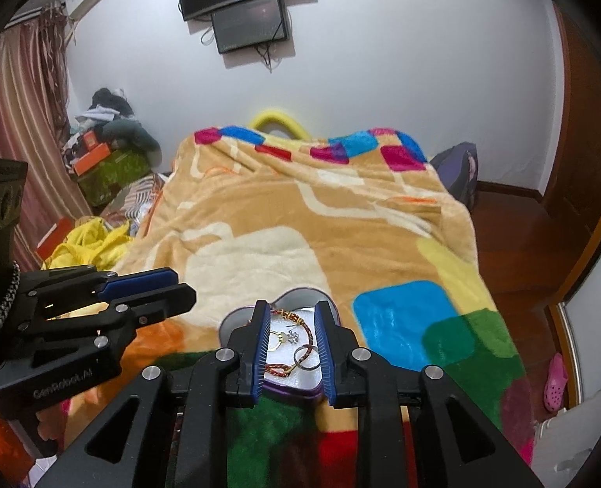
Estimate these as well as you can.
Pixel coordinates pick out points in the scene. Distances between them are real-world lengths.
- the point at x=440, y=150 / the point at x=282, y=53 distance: 109 cm
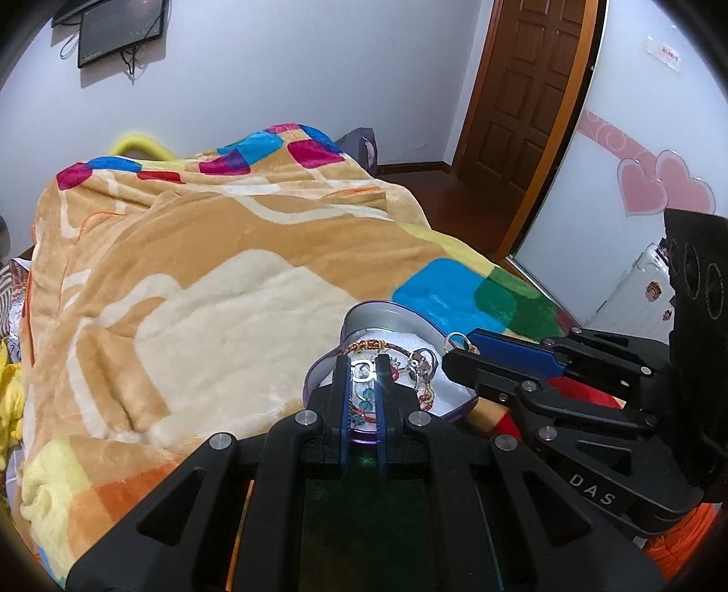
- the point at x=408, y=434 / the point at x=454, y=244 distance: 28 cm
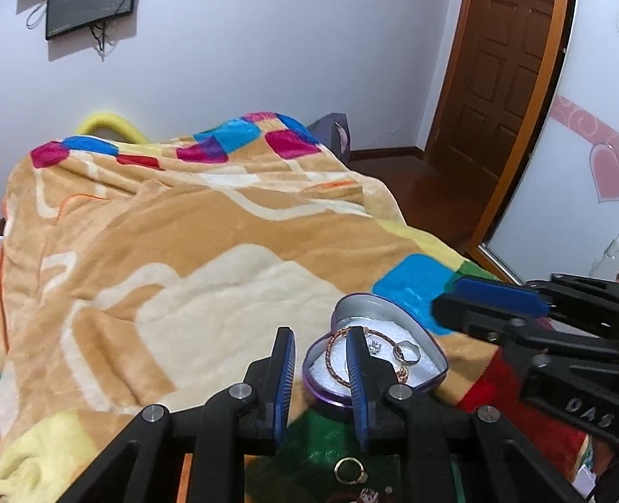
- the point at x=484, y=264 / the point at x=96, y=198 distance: 140 cm
